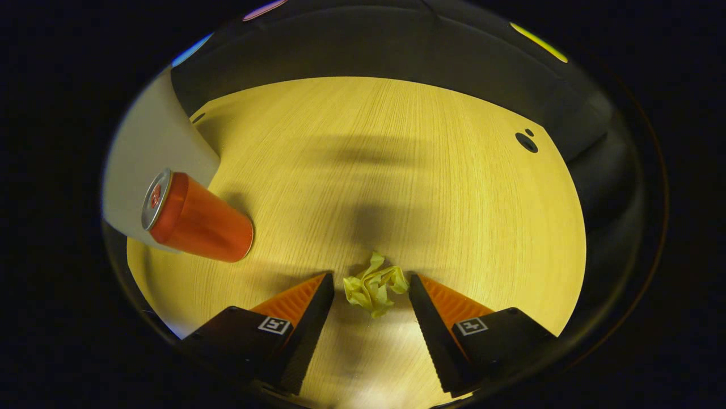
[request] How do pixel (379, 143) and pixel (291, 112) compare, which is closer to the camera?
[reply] Pixel (379, 143) is closest.
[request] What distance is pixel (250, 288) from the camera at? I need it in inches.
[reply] Somewhere near 5.3 in.
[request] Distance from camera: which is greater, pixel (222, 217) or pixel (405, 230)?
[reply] Pixel (405, 230) is further.
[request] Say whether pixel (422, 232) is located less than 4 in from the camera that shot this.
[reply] No.
